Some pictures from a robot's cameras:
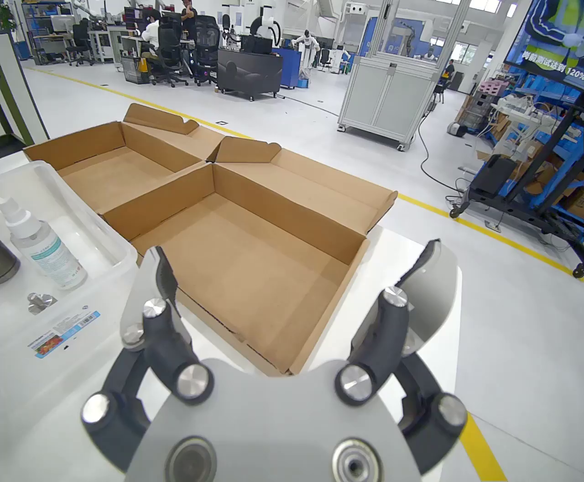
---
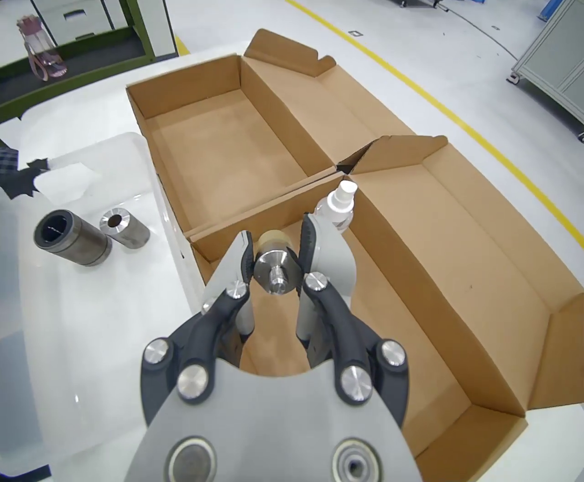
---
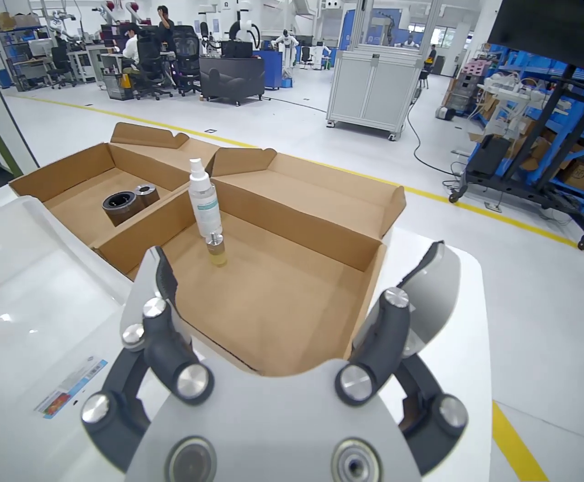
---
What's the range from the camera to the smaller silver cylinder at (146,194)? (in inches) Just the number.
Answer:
15.4
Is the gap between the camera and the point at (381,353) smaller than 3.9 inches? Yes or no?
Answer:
yes
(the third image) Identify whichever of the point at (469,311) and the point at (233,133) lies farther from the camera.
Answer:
point at (233,133)
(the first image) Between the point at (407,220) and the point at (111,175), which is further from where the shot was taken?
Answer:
point at (407,220)
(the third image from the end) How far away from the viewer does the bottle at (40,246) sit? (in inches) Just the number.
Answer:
9.2
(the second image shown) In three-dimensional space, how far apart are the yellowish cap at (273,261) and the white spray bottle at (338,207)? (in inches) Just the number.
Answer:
4.6
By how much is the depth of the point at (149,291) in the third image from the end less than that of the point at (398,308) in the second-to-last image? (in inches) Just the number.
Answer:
7.4
